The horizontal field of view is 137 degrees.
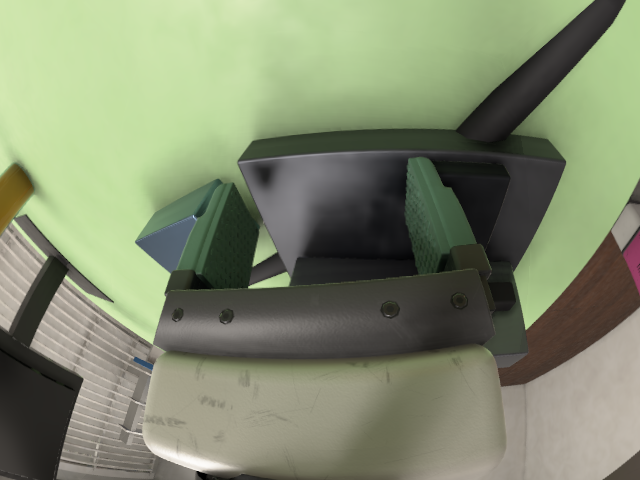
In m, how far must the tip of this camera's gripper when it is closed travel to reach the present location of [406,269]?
0.077

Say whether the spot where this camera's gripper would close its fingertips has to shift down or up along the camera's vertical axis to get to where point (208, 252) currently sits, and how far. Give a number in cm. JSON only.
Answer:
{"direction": "down", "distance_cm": 2.5}

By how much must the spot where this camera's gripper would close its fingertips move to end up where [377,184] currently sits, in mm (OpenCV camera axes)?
(27, -8, 3)

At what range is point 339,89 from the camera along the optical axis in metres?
0.121

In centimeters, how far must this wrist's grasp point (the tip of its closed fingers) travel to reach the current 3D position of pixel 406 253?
7.3

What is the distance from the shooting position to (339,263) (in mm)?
181

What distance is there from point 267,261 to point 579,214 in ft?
0.899

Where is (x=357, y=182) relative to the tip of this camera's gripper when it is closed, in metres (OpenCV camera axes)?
(0.017, -0.009, 0.004)

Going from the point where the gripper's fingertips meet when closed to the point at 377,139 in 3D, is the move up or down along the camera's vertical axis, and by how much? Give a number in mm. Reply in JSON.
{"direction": "up", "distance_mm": 29}

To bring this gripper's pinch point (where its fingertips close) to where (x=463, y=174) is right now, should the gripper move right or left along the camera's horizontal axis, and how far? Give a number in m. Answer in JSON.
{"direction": "right", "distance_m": 0.061}

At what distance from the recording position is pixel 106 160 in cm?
18.4

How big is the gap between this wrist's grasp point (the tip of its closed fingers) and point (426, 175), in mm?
51

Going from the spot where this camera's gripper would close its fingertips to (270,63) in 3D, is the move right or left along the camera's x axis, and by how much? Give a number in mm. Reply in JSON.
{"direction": "left", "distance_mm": 27}

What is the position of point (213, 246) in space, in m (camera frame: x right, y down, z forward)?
(-0.042, 0.003, 0.099)

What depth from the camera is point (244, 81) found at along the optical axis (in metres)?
0.124

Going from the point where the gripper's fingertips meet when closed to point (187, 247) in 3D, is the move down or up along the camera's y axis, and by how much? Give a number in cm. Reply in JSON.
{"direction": "down", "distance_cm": 2.3}

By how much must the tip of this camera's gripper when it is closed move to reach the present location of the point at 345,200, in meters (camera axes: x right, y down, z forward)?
(0.012, -0.001, 0.015)

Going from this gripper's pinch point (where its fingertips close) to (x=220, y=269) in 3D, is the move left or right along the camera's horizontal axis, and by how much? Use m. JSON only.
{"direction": "left", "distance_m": 0.042}

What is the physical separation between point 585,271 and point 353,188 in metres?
2.148

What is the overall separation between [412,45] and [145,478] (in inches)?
283.35
